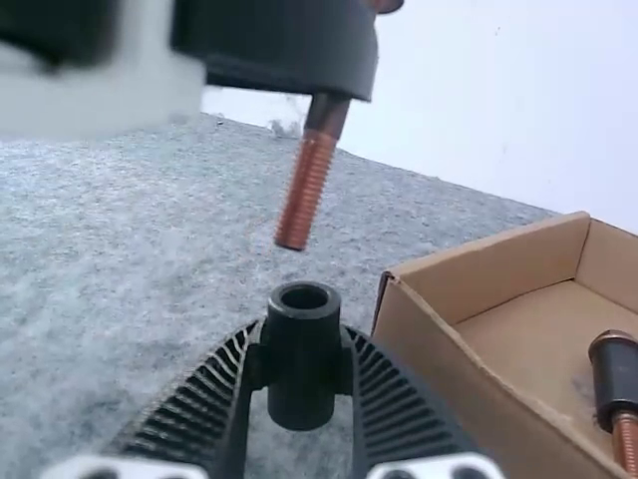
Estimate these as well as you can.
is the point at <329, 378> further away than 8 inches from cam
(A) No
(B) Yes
(A)
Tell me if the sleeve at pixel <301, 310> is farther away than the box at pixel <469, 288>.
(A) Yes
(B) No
(B)
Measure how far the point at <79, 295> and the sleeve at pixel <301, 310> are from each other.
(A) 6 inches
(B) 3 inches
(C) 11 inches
(A)
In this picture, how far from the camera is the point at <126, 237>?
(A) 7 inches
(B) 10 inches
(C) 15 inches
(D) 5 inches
(B)
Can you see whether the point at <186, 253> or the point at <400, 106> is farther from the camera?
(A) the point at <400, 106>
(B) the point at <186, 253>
(A)
